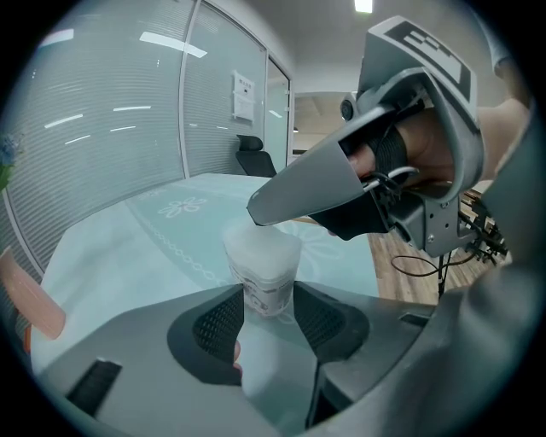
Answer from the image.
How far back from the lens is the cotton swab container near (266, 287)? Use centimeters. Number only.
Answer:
8.3
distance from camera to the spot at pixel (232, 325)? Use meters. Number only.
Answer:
0.075
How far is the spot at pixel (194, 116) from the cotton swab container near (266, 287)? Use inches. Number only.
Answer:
44.2
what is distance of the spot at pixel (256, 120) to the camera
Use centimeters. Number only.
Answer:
128.3
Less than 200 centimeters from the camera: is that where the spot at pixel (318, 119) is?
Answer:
no
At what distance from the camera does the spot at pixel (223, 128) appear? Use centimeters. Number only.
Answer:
94.3
